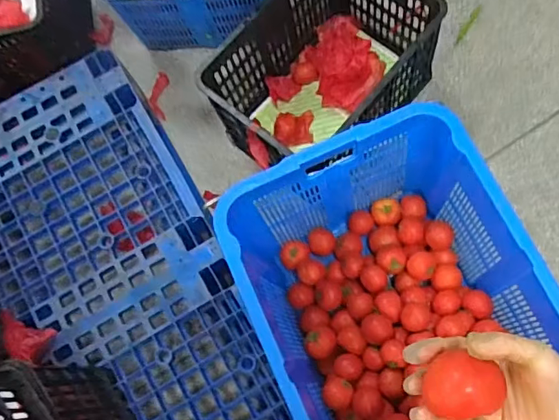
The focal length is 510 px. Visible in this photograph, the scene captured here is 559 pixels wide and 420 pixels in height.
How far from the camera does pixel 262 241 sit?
109.4 cm

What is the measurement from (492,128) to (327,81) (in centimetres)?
44.2

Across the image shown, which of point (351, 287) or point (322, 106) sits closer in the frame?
point (351, 287)

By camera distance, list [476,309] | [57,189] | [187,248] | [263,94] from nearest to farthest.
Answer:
[476,309]
[187,248]
[57,189]
[263,94]

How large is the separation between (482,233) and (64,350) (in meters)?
0.902

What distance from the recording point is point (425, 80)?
1.313 metres

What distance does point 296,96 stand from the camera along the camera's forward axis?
4.422ft

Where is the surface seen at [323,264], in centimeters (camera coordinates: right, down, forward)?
(10.5, 12.7, 117.6)

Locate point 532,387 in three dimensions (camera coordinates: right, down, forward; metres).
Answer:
(0.190, 0.134, 0.357)

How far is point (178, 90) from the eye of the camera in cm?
141.4

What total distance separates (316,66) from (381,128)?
0.481 metres

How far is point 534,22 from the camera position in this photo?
134.7 cm

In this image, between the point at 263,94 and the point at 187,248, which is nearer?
the point at 187,248

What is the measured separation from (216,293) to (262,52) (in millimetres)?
590

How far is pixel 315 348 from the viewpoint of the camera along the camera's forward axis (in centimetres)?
105.7

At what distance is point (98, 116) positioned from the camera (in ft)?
4.127

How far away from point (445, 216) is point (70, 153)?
878 millimetres

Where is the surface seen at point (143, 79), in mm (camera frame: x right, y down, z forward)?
(-367, -356, 1488)

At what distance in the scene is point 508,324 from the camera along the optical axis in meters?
0.985

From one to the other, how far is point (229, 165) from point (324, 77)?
1.107 feet

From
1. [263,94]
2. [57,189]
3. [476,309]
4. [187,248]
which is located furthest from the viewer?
[263,94]

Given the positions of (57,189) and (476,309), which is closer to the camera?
(476,309)

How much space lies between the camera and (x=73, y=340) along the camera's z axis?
1.127 m
